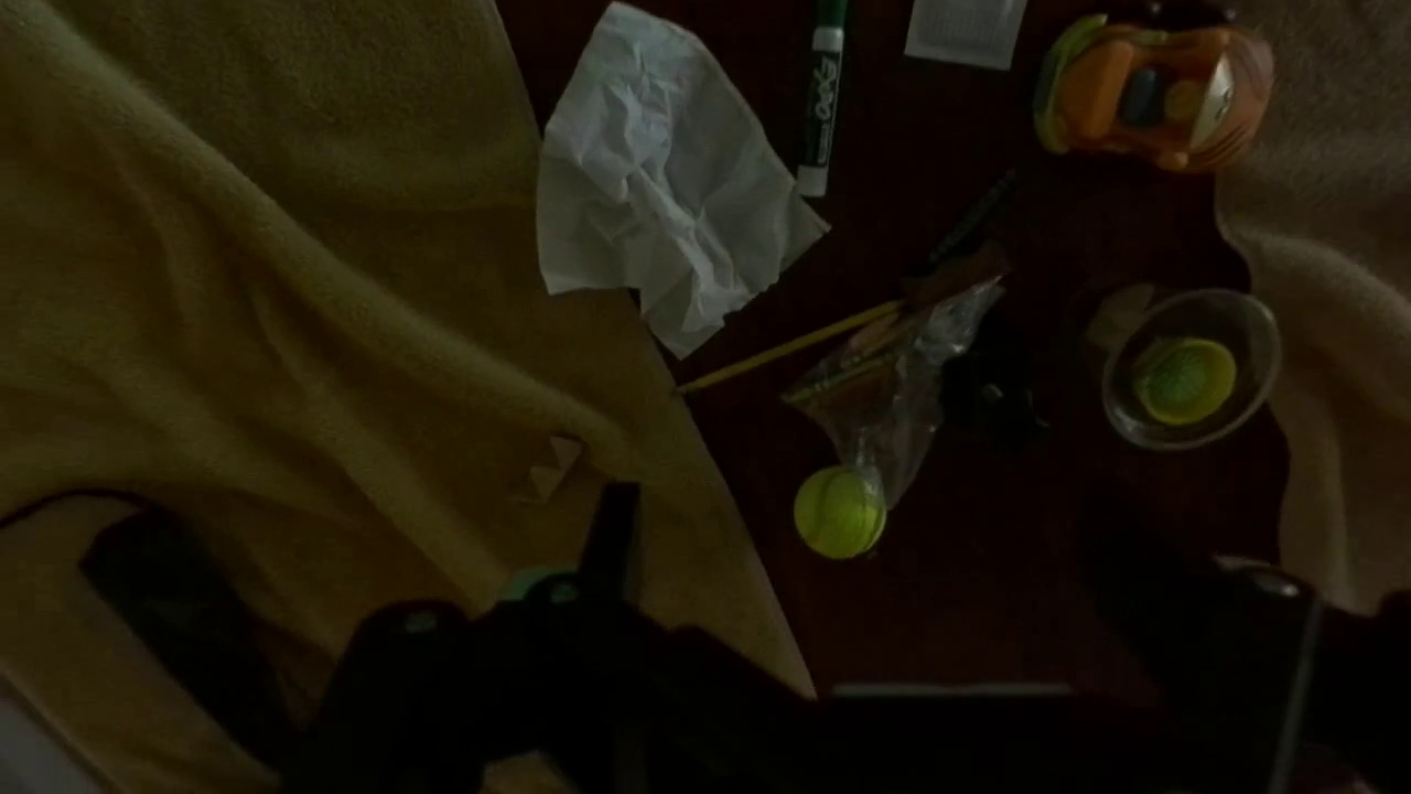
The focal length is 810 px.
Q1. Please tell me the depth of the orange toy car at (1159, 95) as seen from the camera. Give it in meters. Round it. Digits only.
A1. 0.43

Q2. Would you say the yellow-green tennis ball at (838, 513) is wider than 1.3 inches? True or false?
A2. true

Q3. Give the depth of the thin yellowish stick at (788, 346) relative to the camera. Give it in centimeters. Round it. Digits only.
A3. 54

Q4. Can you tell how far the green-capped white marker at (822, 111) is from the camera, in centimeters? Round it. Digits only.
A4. 47

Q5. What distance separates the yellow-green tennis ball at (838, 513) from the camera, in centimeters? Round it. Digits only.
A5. 54

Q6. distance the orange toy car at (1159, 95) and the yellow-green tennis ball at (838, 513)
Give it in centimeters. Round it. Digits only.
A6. 30

